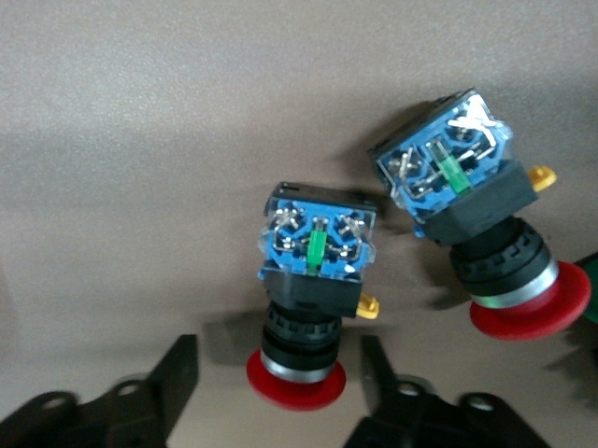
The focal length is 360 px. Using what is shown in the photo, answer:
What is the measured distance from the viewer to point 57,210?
14.4 cm

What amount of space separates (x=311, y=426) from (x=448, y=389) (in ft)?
0.22

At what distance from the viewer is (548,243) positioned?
140 millimetres

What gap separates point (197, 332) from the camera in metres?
0.16

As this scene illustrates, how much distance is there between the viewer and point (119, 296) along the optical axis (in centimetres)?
15.5

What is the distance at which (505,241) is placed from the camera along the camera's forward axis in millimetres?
114

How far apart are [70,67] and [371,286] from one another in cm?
13.8

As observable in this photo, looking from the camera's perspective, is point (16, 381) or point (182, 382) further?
point (16, 381)

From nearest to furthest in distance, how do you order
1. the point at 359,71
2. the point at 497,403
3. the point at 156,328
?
1. the point at 497,403
2. the point at 359,71
3. the point at 156,328

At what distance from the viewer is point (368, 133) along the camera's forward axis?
130 millimetres

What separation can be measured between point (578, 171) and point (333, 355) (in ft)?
0.36

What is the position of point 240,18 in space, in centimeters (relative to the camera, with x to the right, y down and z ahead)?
(-2.0, -7.0, 12.0)

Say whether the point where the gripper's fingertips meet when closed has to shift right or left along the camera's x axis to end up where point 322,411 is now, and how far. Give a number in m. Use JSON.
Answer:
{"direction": "right", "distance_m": 0.020}

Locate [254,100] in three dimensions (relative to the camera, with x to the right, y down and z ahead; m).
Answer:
(-0.017, -0.045, 0.128)

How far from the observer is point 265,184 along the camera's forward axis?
13.7 cm

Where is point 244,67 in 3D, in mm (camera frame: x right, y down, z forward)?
(-20, -55, 124)

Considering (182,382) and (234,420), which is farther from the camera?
(234,420)

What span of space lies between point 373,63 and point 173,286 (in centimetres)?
11.6

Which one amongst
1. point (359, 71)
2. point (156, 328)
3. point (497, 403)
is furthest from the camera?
point (156, 328)

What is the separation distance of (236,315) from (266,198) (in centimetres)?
5.4

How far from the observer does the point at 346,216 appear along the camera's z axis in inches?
4.37

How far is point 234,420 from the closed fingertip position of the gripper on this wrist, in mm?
39

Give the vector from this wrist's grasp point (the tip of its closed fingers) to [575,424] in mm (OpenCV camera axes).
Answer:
(136, 28, 1)

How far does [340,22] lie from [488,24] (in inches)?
1.89

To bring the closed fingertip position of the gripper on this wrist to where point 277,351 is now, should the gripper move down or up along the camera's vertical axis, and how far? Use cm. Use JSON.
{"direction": "up", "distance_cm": 1.9}

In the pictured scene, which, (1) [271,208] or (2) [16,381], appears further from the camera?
(2) [16,381]

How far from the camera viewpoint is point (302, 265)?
0.12m
